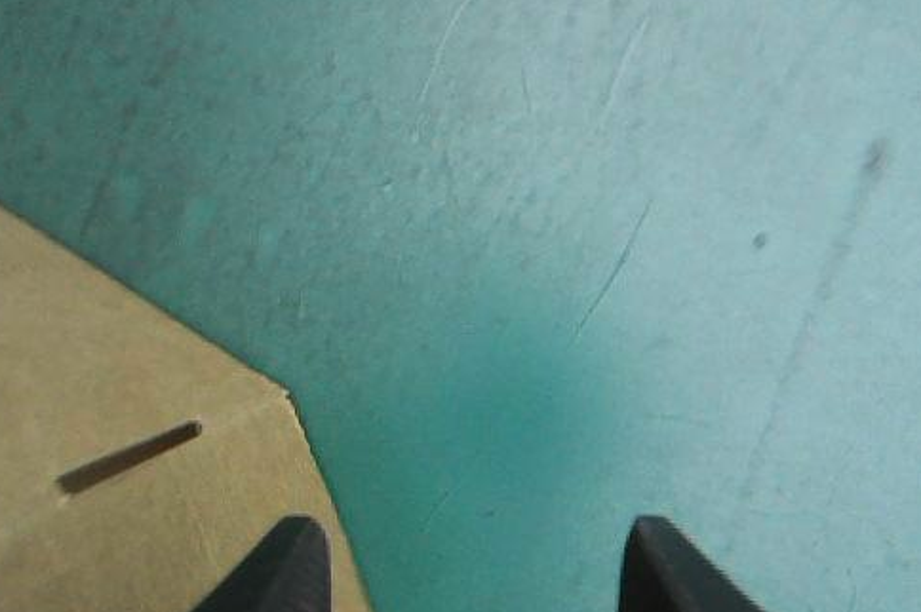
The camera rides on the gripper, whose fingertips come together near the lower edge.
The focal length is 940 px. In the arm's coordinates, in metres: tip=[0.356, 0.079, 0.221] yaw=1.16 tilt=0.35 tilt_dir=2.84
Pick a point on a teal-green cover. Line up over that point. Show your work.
Teal-green cover: at (708, 211)
Spot straight below the gripper: (481, 446)
Gap right in the picture ≈ 0.060 m
Gap up in the picture ≈ 0.067 m
Picture right, in the arm's axes = (cos(yaw), sin(yaw)) = (cos(1.16), sin(1.16)) = (0.399, 0.917)
Picture up, in the arm's axes = (-sin(yaw), cos(yaw)) = (-0.917, 0.399)
Move = gap right × picture right + gap up × picture up = 0.060 × (0.399, 0.917) + 0.067 × (-0.917, 0.399) = (-0.037, 0.082) m
Goal = tip + move = (0.356, 0.079) + (-0.037, 0.082) = (0.319, 0.161) m
Distance to move = √((-0.037)² + 0.082²) = 0.090 m
Already lined up (within 0.02 m)? 0.090 ≥ 0.02, so no
